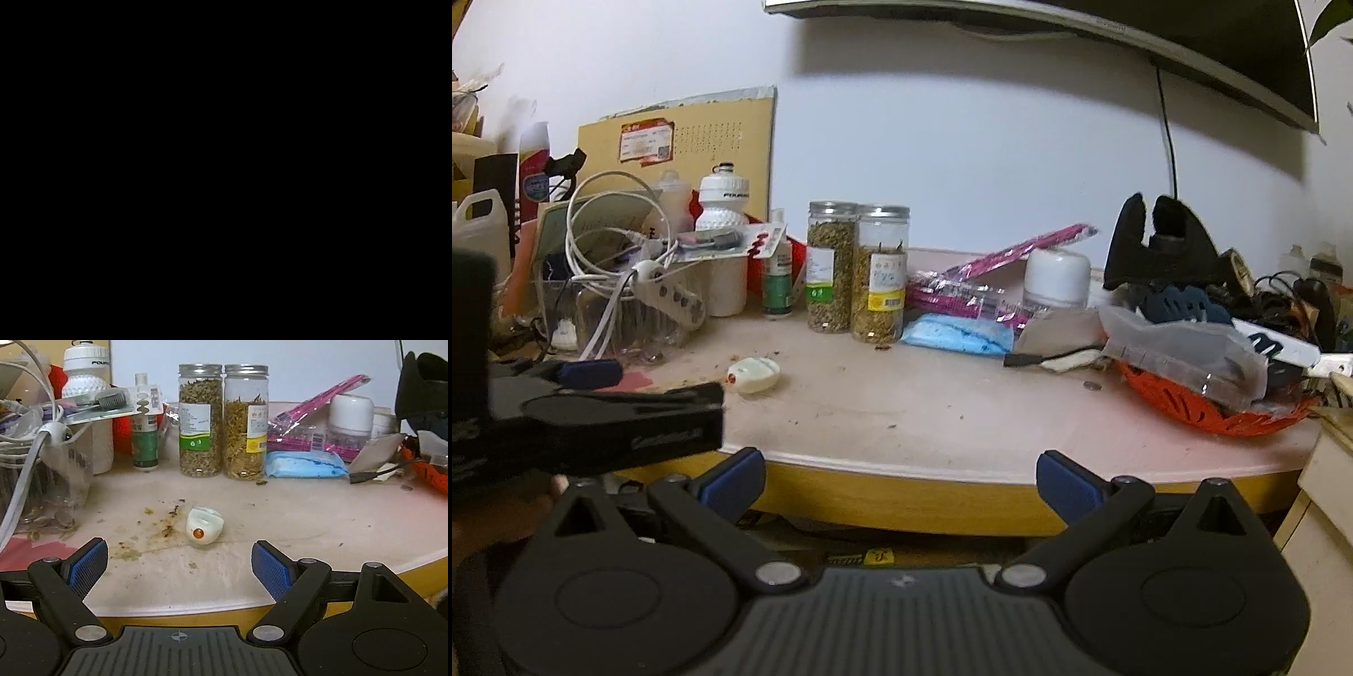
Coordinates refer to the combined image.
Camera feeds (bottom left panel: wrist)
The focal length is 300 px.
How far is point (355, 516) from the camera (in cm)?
27.5
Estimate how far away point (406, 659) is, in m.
0.040
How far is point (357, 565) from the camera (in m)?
0.201
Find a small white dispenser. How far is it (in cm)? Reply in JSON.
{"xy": [205, 526], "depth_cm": 22.4}
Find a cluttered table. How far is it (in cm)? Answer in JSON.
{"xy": [321, 521], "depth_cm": 27.0}
